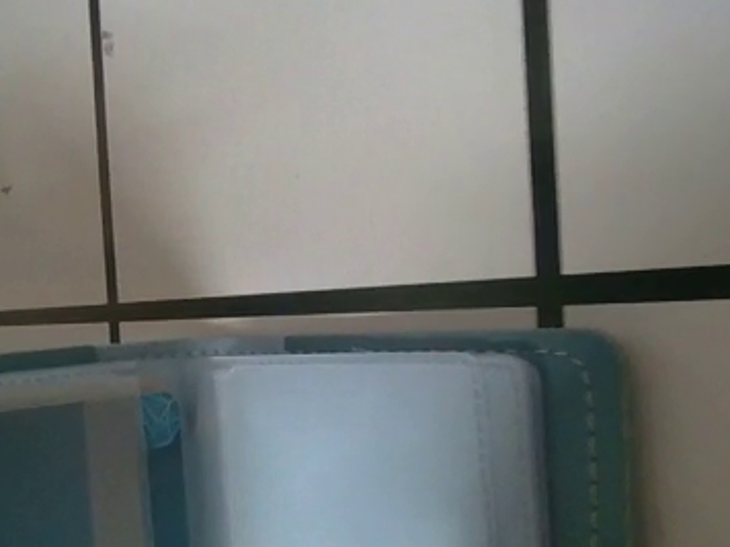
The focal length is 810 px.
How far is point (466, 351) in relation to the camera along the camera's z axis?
11.2cm

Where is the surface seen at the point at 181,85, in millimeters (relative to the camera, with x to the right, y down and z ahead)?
(-35, -35, 155)

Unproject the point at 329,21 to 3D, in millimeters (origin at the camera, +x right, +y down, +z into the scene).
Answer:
(-6, -40, 132)

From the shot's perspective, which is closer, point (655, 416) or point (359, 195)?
point (655, 416)

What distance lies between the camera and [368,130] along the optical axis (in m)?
0.127

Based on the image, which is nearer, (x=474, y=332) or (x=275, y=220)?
(x=474, y=332)

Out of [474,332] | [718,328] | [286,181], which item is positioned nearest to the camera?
[718,328]

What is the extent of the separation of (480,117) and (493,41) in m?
0.010

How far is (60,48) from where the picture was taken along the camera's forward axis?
18.1 cm

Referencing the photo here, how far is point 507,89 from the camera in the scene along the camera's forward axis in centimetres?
11.2

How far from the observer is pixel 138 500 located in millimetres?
133

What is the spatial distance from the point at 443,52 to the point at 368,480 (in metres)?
0.063

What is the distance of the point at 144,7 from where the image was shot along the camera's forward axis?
16.2 cm

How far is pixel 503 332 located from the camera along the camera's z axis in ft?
0.368

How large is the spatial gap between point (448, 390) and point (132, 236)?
3.30 inches

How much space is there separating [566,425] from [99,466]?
7.4 cm

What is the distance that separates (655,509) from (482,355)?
1.13 inches

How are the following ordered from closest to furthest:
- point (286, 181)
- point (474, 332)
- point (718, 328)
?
point (718, 328) < point (474, 332) < point (286, 181)

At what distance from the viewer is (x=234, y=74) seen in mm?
145

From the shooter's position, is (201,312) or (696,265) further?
(201,312)

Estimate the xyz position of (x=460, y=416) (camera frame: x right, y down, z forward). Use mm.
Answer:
(13, 20, 110)

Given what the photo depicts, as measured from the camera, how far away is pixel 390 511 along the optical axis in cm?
11.6

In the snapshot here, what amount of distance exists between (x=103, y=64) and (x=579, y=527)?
0.131 m
